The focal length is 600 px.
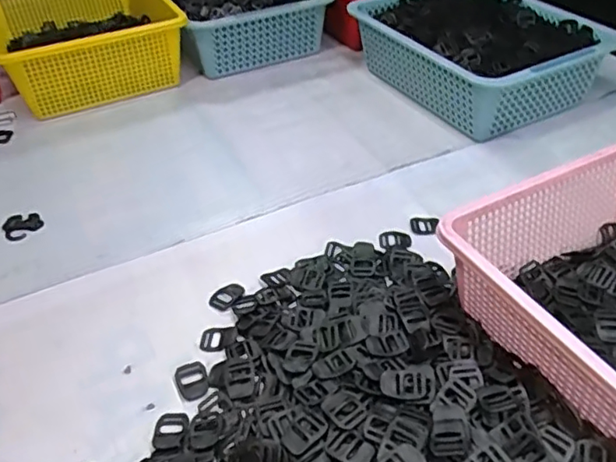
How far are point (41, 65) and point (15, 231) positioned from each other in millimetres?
355

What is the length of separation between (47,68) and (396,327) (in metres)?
0.78

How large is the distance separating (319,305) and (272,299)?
2.23 inches

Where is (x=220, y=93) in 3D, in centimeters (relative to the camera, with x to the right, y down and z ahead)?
(-16.1, -25.3, 110.2)

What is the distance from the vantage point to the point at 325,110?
101.8 cm

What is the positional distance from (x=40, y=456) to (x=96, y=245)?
27.1 cm

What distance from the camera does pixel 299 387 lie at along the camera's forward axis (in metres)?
0.54

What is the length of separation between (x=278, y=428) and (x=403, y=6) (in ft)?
2.84

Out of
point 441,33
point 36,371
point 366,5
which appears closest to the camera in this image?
point 36,371

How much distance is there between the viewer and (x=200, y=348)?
2.051 ft

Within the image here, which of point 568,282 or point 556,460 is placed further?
point 568,282

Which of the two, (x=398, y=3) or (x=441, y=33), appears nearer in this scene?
(x=441, y=33)

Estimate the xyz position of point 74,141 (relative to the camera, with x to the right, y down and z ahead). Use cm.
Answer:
(-36.3, -14.0, 94.5)

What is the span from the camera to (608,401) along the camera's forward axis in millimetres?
454

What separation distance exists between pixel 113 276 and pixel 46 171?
0.26m

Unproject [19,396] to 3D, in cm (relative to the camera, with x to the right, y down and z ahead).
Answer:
(-27.5, 15.7, 58.7)

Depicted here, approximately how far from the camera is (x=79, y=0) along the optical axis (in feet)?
5.50

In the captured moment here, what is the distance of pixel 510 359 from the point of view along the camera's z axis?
54.0 centimetres

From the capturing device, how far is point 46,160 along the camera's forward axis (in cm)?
90.9

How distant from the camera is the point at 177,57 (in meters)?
1.17

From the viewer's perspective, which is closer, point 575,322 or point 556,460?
point 556,460

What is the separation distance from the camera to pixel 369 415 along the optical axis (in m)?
0.49

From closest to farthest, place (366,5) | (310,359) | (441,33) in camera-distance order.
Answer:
(310,359)
(441,33)
(366,5)
